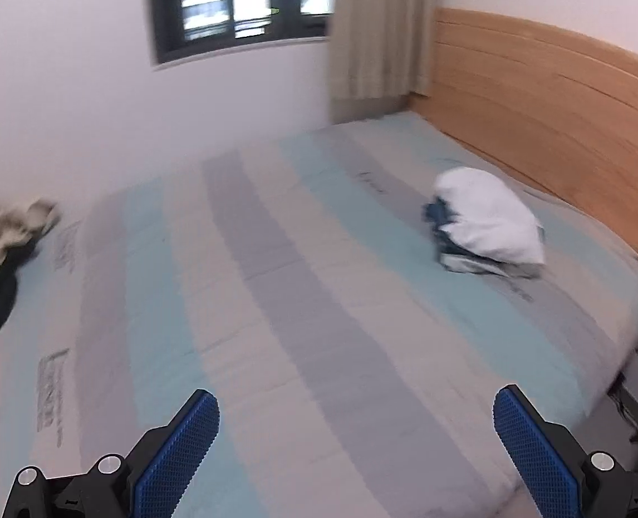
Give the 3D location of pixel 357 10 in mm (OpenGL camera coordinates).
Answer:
(108, 924, -1024)

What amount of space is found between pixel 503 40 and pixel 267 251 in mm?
1061

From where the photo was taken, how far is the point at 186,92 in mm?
1066

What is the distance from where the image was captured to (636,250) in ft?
2.247

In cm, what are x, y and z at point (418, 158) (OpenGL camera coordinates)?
(35.2, 37.3, -118.7)

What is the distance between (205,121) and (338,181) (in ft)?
1.822

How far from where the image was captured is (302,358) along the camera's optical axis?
587mm

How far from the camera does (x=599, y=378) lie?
0.486m

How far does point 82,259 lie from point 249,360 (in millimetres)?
705

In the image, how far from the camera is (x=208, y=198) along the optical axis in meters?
1.045

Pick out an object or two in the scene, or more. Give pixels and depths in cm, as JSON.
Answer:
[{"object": "striped bed", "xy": [269, 291], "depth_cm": 72.5}]

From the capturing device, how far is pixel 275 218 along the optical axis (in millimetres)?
943

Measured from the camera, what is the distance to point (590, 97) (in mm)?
695

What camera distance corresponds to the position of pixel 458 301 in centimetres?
64.7

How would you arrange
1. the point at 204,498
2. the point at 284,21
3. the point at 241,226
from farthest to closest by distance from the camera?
the point at 284,21 → the point at 241,226 → the point at 204,498

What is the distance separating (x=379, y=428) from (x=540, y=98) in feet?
3.527

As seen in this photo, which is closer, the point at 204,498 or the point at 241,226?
the point at 204,498

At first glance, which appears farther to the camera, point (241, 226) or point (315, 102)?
point (315, 102)
